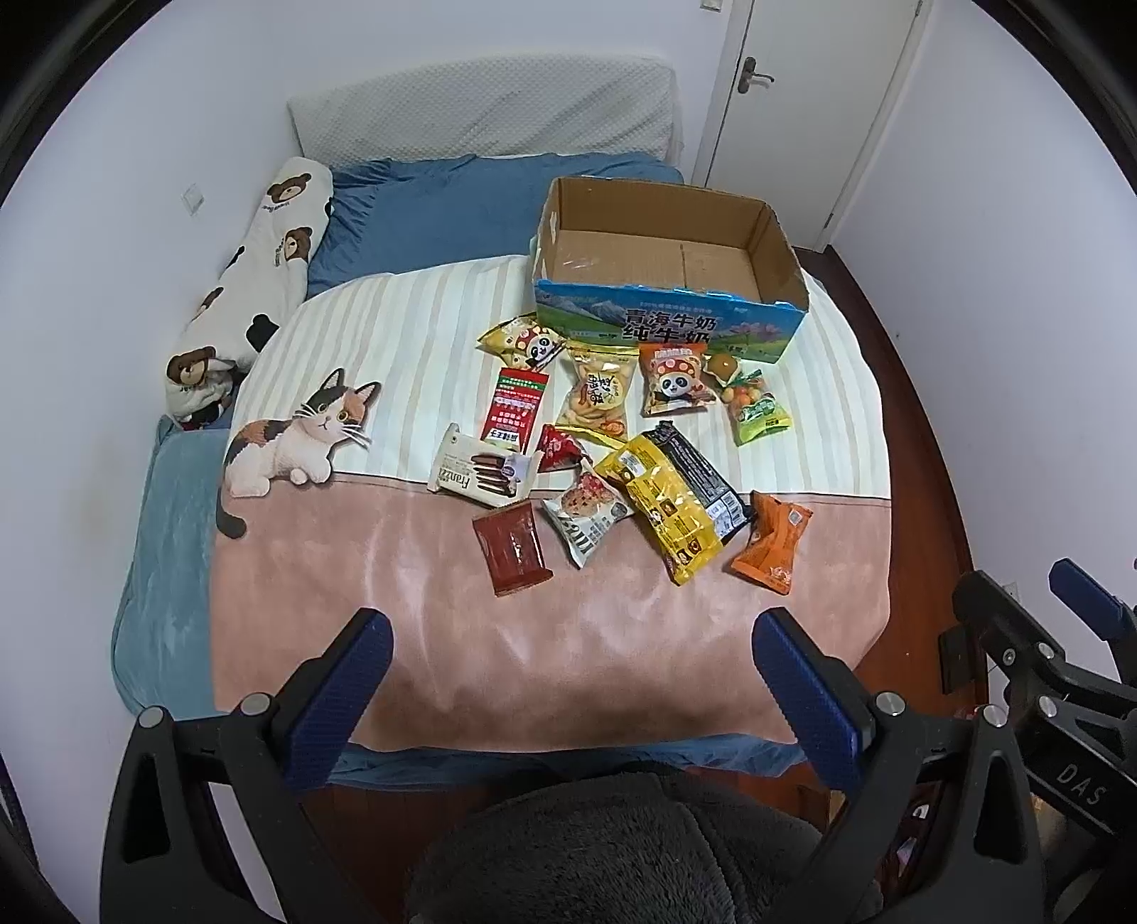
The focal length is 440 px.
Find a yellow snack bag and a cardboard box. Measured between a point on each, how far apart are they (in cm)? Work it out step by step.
Yellow snack bag: at (693, 508), depth: about 38.9 cm
Cardboard box: at (633, 261), depth: about 53.0 cm
Gap across the image: about 32.0 cm
Depth gap = 53.0 - 38.9 = 14.1 cm
Distance = sqrt(gap across the image^2 + depth gap^2) = sqrt(32.0^2 + 14.1^2) = 35.0 cm
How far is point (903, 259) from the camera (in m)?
1.338
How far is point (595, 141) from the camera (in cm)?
127.2
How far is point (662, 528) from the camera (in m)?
0.382
